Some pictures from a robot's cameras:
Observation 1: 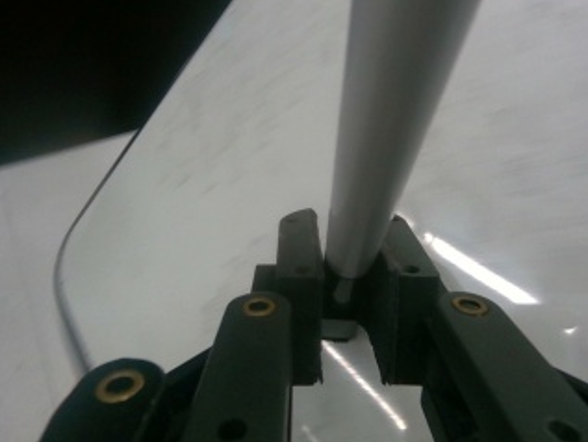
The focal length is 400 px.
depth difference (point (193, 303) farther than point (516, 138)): 4.5 centimetres
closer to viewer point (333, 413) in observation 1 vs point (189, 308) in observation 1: point (333, 413) in observation 1
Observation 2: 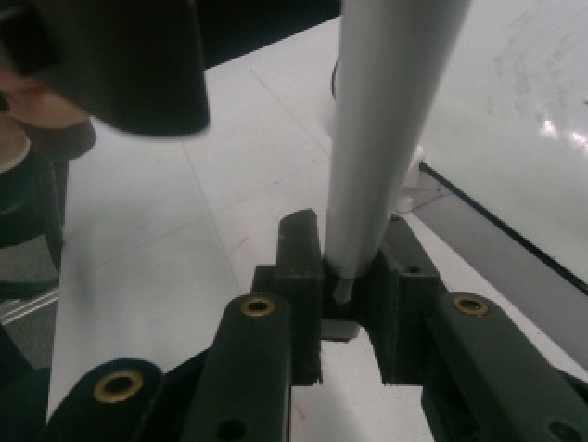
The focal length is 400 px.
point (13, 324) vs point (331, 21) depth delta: 91.8 centimetres
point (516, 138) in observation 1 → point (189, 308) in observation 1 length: 12.3 centimetres
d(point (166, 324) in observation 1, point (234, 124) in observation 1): 8.7 centimetres
